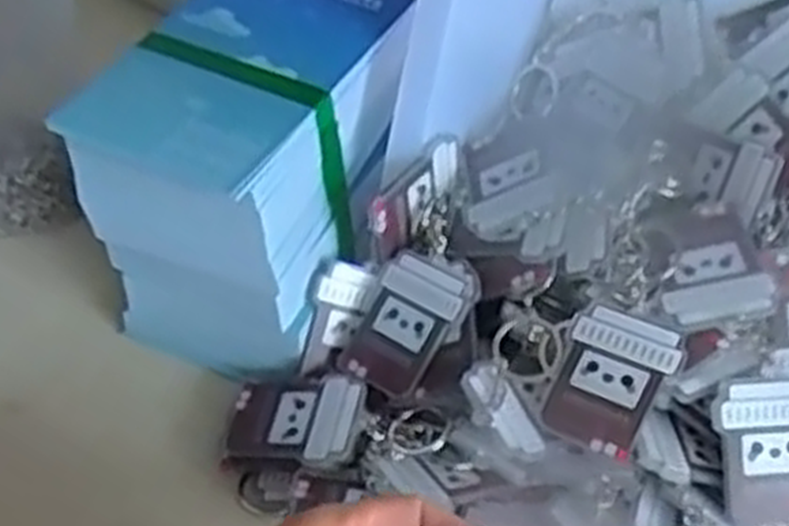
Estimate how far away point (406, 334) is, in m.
0.423
